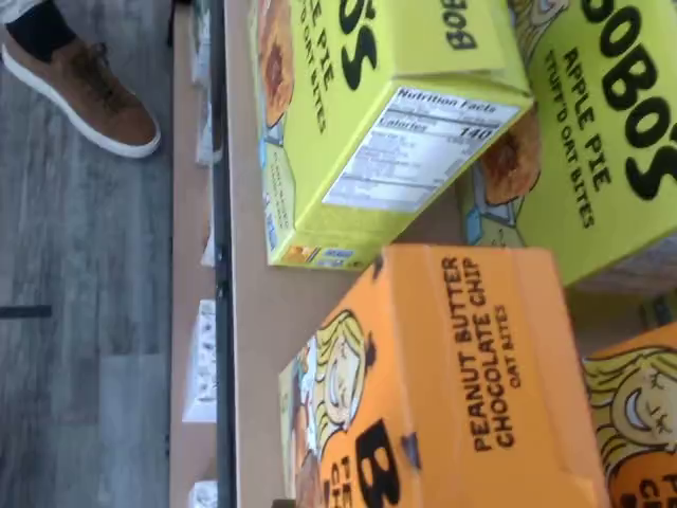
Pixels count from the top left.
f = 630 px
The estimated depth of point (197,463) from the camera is 0.869 meters.
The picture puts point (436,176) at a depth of 0.234 meters.
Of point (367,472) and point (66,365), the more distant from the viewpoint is point (66,365).
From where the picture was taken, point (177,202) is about 1.013 meters away.
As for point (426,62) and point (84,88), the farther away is point (84,88).
